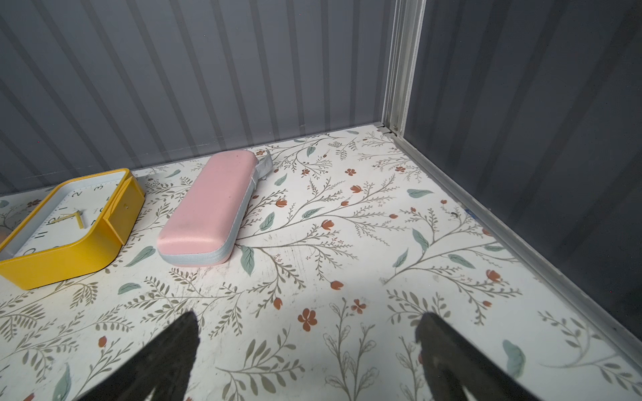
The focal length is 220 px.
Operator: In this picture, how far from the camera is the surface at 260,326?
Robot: 19.7 cm.
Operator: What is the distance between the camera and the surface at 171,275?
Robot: 24.1 cm.
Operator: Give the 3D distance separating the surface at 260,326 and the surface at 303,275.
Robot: 5.8 cm.
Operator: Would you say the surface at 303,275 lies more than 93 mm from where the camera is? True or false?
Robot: True.
